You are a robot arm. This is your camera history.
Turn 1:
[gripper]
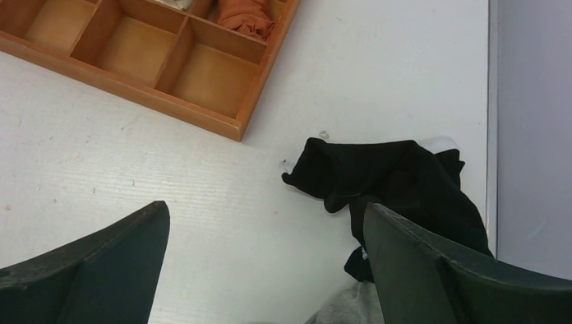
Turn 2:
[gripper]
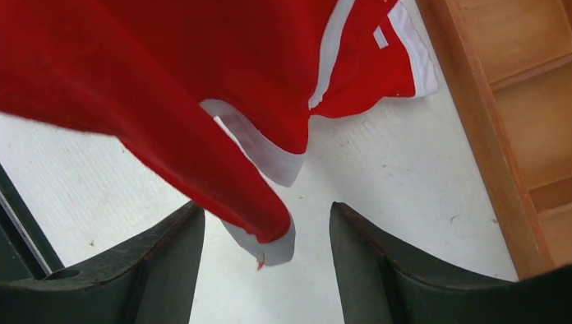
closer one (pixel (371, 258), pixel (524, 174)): Pixel (371, 258)
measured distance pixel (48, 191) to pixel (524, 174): 39.4 cm
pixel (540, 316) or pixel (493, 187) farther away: Pixel (493, 187)
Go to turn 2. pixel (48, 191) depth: 31.4 cm
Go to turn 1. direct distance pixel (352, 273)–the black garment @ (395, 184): 9.4 cm
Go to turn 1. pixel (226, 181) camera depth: 36.1 cm
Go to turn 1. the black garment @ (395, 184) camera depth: 34.0 cm
